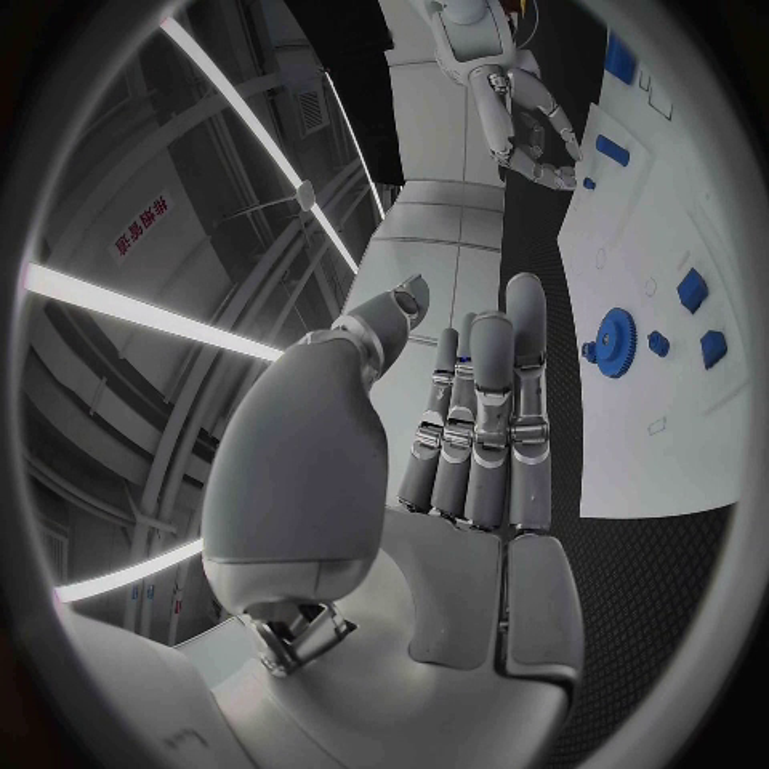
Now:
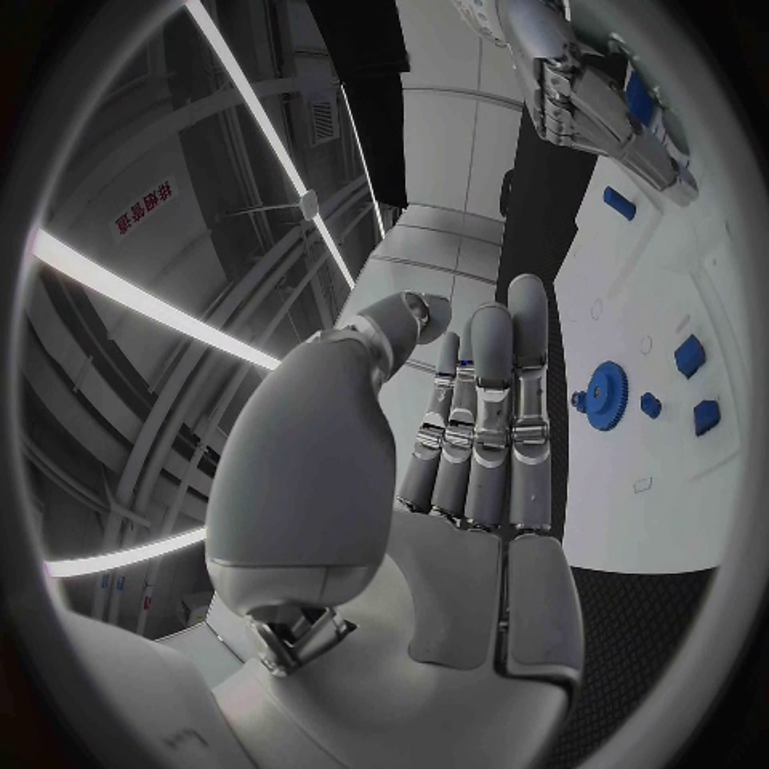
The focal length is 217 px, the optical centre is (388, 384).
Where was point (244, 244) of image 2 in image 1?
[244, 244]
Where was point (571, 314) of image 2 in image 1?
[575, 268]
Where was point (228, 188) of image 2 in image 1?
[223, 192]
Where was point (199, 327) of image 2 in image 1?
[208, 332]
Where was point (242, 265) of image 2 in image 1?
[245, 265]
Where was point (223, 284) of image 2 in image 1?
[228, 286]
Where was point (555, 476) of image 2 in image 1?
[570, 430]
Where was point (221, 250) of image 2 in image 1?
[223, 254]
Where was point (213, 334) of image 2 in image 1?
[223, 336]
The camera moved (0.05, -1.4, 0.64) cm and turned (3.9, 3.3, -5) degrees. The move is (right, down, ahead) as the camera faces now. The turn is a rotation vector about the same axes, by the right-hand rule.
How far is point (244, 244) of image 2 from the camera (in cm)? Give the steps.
Match in image 1: (244, 244)
Lens distortion: too large to triangulate
Estimated depth ~ 208.7 cm
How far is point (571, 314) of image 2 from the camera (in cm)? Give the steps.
Match in image 1: (575, 268)
Lens distortion: too large to triangulate
Estimated depth ~ 27.0 cm
